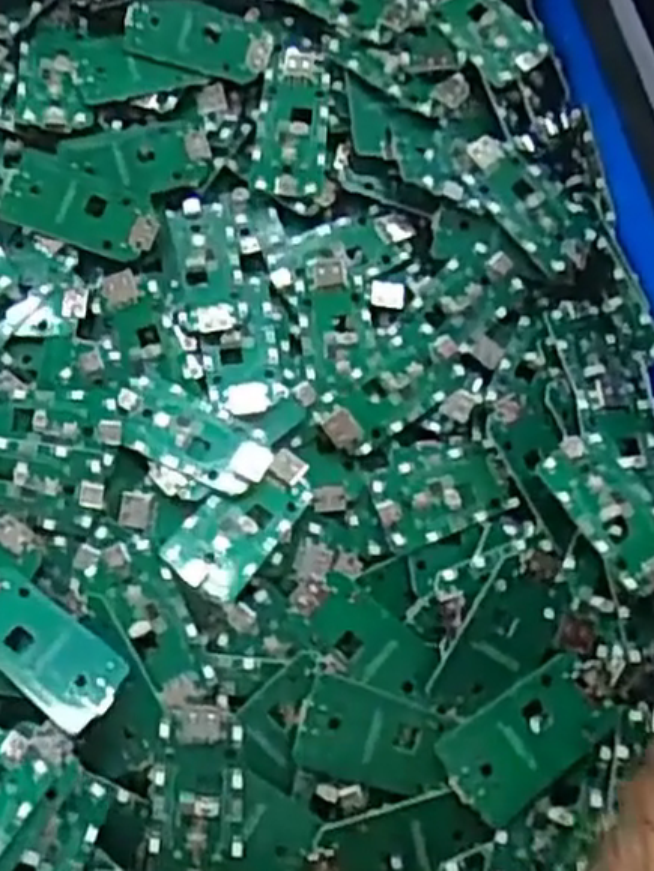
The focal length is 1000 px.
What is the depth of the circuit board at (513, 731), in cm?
34.3
